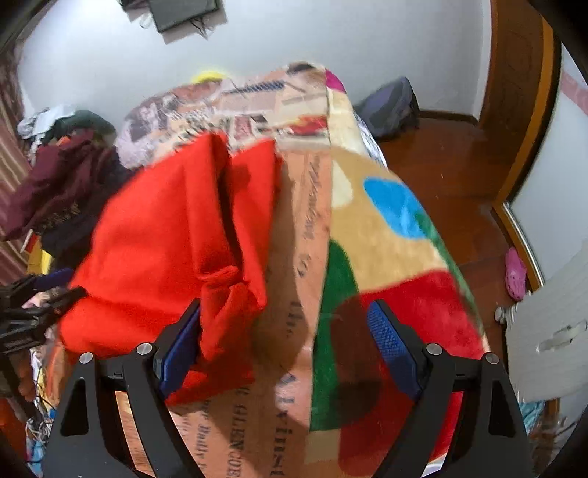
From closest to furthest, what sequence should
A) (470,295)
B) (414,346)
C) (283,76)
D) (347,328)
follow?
1. (414,346)
2. (347,328)
3. (470,295)
4. (283,76)

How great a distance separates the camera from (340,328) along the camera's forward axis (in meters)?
0.157

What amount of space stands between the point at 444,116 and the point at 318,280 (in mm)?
2025

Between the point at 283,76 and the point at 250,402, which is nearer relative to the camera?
the point at 250,402

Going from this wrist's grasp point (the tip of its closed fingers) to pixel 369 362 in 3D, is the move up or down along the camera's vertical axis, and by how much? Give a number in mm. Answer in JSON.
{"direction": "down", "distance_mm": 49}

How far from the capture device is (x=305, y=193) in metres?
0.251

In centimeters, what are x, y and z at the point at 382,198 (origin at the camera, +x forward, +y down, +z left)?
(25.8, -5.7, -11.9)

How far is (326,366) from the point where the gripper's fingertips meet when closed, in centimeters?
5.8

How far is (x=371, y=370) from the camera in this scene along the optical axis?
134 millimetres

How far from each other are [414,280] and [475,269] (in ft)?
2.818

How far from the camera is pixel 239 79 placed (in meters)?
0.587

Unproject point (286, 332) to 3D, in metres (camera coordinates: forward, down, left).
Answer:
(0.156, 0.065, 0.000)

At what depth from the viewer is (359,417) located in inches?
4.47

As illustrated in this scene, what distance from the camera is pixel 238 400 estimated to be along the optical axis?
0.126 m

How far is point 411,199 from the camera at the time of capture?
0.275 metres

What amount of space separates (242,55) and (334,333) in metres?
1.509

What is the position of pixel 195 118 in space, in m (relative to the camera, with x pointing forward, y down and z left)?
(0.561, -0.375, 0.273)

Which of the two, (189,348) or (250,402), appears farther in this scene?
(250,402)

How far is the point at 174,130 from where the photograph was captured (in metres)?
0.533

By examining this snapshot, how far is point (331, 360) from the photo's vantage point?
14.3 cm

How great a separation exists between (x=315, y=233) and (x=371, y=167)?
16.6 centimetres

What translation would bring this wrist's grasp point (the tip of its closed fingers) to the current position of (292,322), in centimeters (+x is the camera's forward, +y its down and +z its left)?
(3.1, 2.2, -0.4)

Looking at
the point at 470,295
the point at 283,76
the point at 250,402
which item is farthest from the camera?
the point at 283,76

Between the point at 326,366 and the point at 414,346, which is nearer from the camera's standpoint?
the point at 414,346

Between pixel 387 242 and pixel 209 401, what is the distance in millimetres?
211

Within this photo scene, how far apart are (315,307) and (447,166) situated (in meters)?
1.362

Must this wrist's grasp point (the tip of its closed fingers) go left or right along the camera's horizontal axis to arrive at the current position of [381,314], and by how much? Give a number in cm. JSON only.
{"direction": "right", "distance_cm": 4.4}
